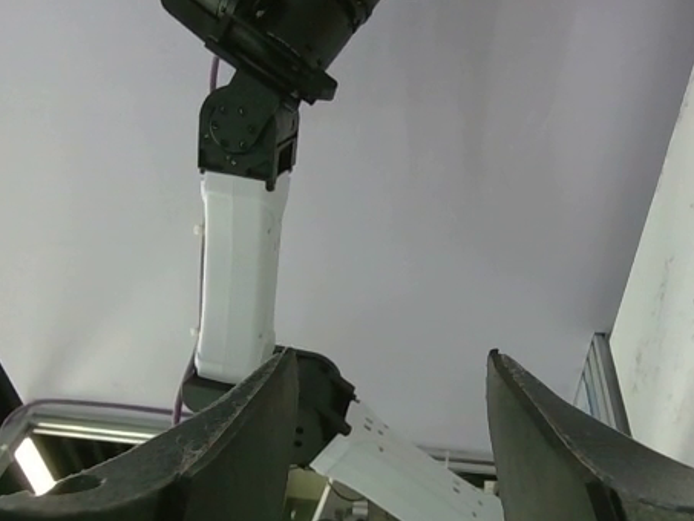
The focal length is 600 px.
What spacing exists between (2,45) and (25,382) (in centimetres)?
56.8

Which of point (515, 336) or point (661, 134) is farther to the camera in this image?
point (515, 336)

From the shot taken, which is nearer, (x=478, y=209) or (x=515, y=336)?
(x=478, y=209)

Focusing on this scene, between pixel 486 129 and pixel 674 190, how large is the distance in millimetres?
202

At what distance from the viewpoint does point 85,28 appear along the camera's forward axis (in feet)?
2.149

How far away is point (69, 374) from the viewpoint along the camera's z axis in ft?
3.239

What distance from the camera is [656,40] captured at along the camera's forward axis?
1.828 feet

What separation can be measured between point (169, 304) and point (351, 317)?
0.257 metres

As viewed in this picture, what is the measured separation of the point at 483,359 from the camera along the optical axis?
832mm

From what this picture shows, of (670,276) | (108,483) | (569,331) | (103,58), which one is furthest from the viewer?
(569,331)

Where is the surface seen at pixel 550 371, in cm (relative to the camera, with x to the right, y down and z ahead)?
(29.0, 15.8, 82.9)

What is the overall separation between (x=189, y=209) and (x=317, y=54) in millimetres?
393

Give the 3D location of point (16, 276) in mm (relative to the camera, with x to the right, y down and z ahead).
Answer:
(-464, 23, 881)

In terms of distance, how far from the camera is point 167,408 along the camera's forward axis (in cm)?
99.4

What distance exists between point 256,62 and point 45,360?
29.68 inches

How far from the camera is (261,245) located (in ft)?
1.529

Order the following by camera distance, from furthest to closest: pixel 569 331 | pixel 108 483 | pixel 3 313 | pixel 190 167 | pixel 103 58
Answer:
1. pixel 3 313
2. pixel 569 331
3. pixel 190 167
4. pixel 103 58
5. pixel 108 483

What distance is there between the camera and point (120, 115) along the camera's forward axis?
705 millimetres

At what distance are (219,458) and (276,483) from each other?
3.8 centimetres

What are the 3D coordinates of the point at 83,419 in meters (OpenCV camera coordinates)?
(-0.429, 0.260, 1.006)

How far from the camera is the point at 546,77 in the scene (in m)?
0.597

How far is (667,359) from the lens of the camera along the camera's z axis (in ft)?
1.693
